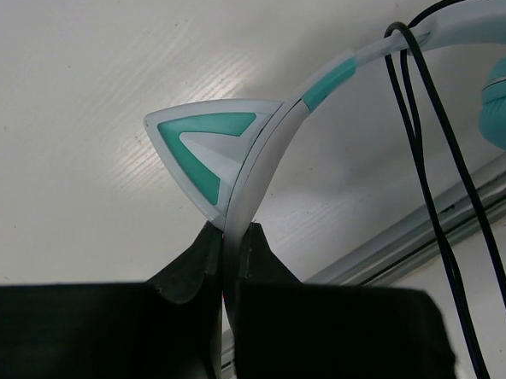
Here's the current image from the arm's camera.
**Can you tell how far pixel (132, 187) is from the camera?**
Somewhere near 277 millimeters.

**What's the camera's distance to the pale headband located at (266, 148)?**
The depth is 119 millimeters.

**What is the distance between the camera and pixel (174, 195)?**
Its depth is about 277 millimeters.

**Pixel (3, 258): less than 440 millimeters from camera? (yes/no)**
Yes

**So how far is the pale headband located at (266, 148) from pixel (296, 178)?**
151 millimeters

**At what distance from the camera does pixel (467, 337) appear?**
293 millimeters or so.

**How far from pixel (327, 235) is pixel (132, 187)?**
Estimated: 167 millimeters.

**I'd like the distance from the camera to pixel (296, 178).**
Approximately 267 millimeters.

